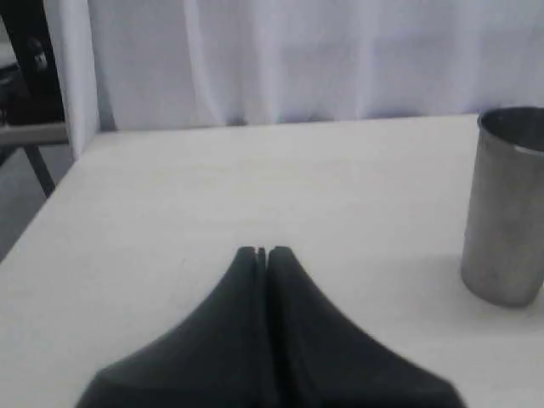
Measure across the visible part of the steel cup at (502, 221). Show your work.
True size ≈ 16.0 cm
Edges: (502, 108), (502, 305)
Apparent size = 305 - 108 = 197 px
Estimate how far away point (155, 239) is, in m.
0.440
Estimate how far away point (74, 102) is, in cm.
58.9
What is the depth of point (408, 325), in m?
0.331
